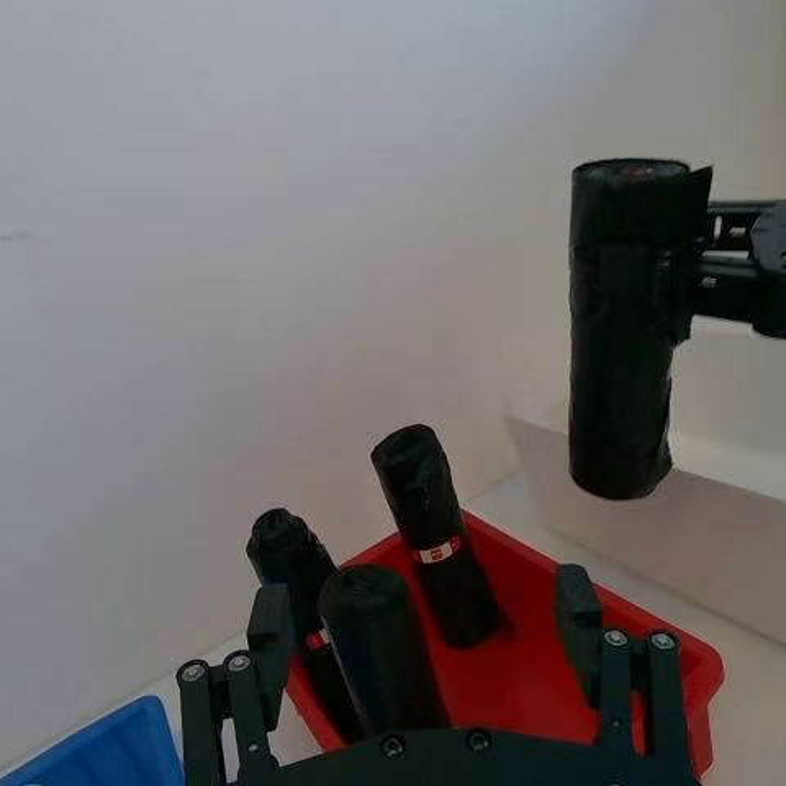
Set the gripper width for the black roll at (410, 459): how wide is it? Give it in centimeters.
I'd put it at 3.8 cm.
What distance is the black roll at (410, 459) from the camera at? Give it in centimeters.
That's 39.2 cm.
